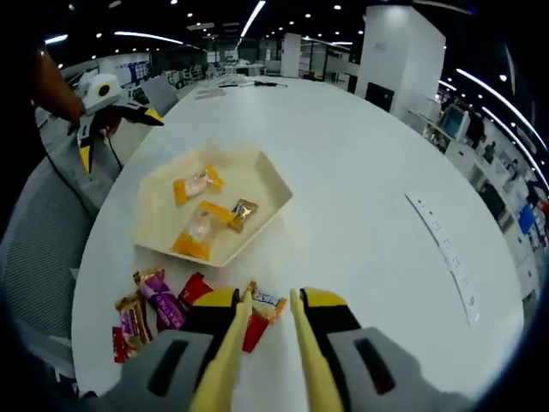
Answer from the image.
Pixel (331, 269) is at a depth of 0.185 m.
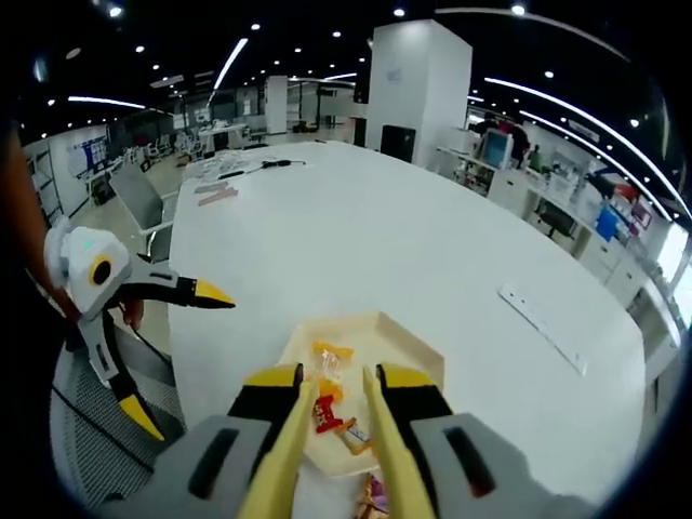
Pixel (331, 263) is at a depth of 0.441 m.
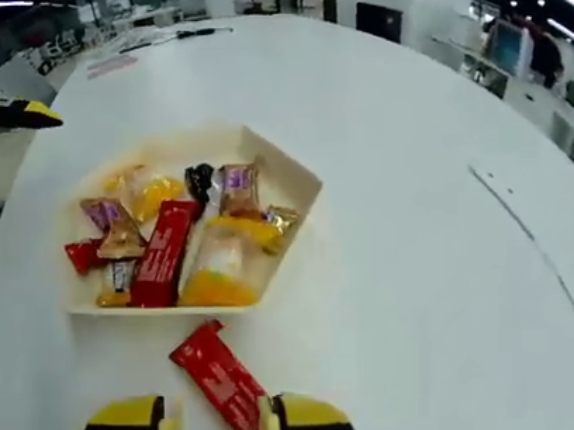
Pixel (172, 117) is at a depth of 0.380 m.
